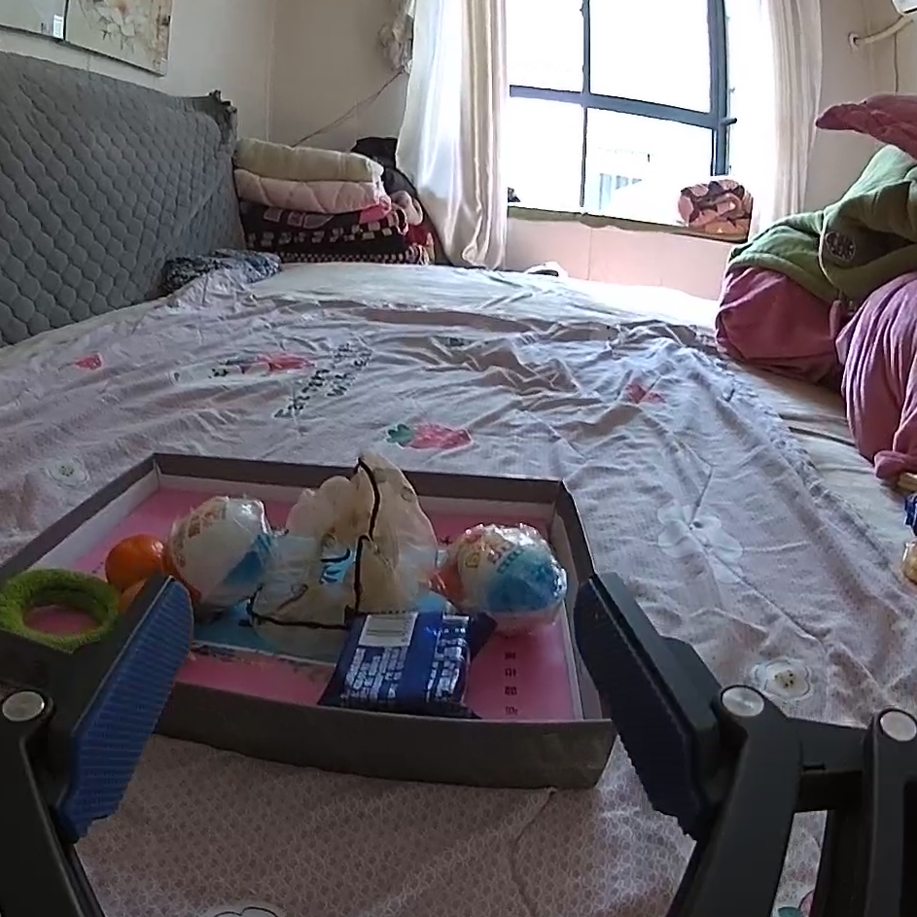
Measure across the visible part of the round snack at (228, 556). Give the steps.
Actual span ≈ 4.8 cm
Endpoints: (195, 509), (253, 591)
Span in the image = √((253 - 195)² + (591 - 509)²) = 100 px
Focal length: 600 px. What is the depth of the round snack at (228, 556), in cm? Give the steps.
Depth = focal length · actual span / span in the image = 600 · 4.8 / 100 = 28.8 cm
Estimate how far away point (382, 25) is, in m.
2.475
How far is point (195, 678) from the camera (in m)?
0.246
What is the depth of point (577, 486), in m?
0.457
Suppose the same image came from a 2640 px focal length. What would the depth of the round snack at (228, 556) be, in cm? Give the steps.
Depth = focal length · actual span / span in the image = 2640 · 4.8 / 100 = 126.7 cm
